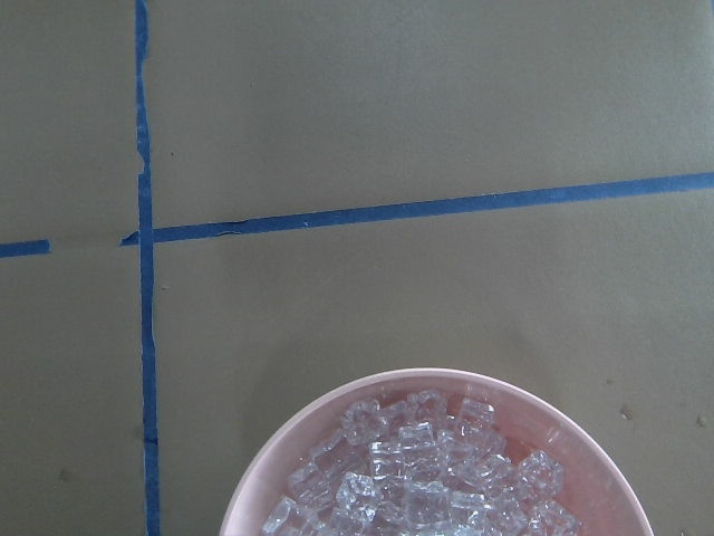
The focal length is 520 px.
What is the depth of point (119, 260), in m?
0.365
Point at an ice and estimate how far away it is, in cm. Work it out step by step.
Location: (363, 423)
Endpoints: (342, 430), (379, 415)
Size in pixels = √((379 − 342)² + (430 − 415)²) = 40 px
True size ≈ 2.3 cm
Distance from the camera = focal length × true size / size in pixels = 520 × 2.3 / 40 = 29.9 cm
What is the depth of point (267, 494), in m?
0.275
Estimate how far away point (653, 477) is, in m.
0.318
